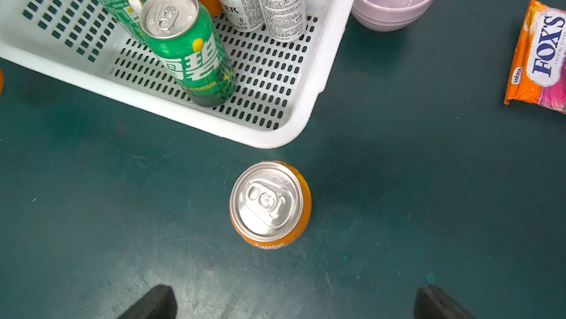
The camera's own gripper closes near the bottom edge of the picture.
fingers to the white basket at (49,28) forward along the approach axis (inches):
10.4
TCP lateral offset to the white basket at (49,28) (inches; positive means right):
-11.3
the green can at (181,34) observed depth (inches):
8.8
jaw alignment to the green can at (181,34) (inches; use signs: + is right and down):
[-3.9, -3.1]
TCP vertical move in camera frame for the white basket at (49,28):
up
